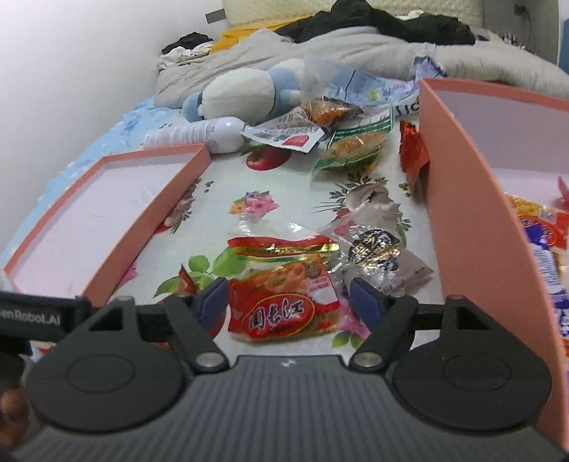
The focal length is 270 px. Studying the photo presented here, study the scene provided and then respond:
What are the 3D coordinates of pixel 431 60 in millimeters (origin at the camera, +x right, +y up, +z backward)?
(276, 317, -373)

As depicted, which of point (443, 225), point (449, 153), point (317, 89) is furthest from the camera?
point (317, 89)

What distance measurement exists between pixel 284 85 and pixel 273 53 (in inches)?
11.45

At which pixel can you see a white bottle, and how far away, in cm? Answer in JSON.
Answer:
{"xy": [199, 134], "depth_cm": 40.1}

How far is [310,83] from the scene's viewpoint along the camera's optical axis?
1.429 ft

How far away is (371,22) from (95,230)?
3.005 ft

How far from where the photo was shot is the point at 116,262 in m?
0.261

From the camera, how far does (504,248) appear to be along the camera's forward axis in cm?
9.0

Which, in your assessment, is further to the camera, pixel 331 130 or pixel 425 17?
pixel 425 17

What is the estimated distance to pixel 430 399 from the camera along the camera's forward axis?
0.133 feet

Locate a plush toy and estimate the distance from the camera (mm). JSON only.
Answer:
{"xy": [246, 92], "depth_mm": 397}

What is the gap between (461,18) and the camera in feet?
3.442

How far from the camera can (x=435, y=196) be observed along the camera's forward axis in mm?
221

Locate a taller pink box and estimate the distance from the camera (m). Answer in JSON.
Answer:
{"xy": [477, 219], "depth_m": 0.123}

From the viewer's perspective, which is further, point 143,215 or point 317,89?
point 317,89

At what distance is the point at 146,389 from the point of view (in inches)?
1.72

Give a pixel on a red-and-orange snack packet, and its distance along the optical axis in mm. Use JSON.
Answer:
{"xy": [282, 295], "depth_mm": 197}

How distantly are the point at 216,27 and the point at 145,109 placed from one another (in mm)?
1409

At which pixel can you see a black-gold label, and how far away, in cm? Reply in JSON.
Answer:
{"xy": [376, 251], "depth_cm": 20.5}

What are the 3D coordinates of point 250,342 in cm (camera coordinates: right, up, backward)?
(-2.7, -8.9, -20.0)

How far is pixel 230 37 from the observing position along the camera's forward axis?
4.748ft

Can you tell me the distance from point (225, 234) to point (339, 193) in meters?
0.138
